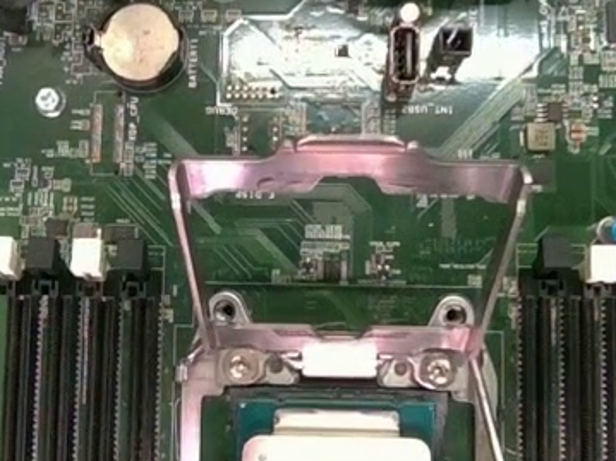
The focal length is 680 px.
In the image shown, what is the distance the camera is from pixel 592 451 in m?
0.161

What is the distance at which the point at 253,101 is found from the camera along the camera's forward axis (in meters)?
0.172

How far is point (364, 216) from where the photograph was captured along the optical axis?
169 mm

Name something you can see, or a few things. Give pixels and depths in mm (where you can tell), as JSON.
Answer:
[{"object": "cpu cover", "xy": [350, 165]}, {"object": "thin locking lever", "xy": [491, 437], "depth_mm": 162}]

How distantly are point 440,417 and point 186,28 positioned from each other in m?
0.115

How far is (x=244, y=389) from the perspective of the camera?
0.161 metres

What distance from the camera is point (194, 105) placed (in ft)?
0.564

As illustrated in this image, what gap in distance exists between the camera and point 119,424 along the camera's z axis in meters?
0.165

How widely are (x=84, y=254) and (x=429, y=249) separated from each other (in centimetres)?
8.2

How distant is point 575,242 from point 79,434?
0.130 meters

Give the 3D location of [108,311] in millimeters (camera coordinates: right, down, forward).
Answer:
(-48, 19, 164)

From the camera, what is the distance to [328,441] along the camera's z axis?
0.515 feet

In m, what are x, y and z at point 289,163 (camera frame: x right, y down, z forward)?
(-0.003, -0.011, 0.114)

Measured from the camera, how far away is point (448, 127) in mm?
171

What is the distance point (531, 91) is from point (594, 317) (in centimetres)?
5.7
